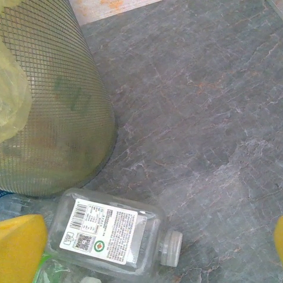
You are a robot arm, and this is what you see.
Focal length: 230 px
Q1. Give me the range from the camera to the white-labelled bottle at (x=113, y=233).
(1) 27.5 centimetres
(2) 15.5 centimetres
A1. 1

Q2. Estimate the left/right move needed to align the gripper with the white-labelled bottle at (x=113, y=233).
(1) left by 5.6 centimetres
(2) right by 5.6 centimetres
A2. 1

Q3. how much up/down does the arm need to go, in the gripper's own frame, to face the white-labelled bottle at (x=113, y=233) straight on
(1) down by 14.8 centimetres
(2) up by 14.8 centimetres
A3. 1

